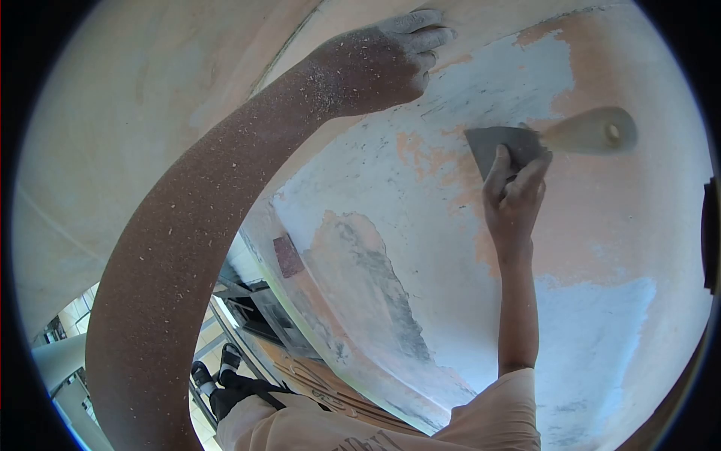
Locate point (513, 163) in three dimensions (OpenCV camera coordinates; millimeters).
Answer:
(144, -71, 186)

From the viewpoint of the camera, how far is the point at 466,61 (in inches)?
7.77

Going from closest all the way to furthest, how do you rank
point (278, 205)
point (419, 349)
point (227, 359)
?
1. point (419, 349)
2. point (278, 205)
3. point (227, 359)

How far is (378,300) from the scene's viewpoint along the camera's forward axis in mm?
473

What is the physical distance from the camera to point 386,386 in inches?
22.47

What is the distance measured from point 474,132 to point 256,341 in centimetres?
297.7

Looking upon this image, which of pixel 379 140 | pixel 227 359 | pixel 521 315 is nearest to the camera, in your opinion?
pixel 521 315

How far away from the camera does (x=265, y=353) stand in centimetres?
240.1

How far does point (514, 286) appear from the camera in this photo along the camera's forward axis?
0.747 ft

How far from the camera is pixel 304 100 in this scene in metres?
0.124

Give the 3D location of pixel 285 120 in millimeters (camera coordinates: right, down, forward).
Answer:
(-47, -65, 114)

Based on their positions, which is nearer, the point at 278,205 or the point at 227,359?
the point at 278,205

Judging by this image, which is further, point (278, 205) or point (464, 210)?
point (278, 205)

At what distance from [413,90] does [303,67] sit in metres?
0.082

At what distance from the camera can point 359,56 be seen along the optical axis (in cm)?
12.3

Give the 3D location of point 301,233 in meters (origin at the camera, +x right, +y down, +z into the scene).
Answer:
(-0.152, -0.003, 0.526)

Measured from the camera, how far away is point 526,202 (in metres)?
0.169

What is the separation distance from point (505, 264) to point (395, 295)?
253 millimetres

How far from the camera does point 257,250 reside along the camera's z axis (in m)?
0.497

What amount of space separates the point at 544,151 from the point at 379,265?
339mm

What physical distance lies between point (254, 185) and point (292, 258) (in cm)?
46.0

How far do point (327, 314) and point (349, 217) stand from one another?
309 millimetres
